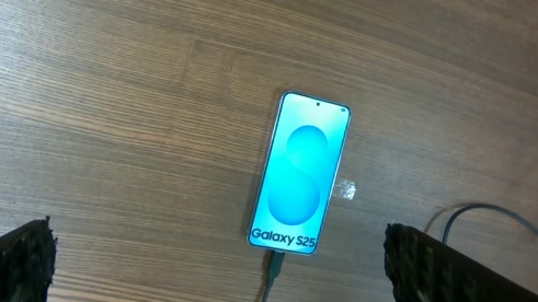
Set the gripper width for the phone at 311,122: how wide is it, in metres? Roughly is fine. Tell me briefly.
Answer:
The span of the phone at 311,122 from edge to edge is 0.07 m.
